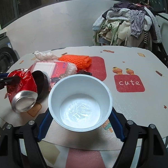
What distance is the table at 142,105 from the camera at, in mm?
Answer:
about 172 mm
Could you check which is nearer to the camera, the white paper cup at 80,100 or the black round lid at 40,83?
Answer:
the white paper cup
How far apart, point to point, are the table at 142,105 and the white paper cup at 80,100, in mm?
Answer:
about 160 mm
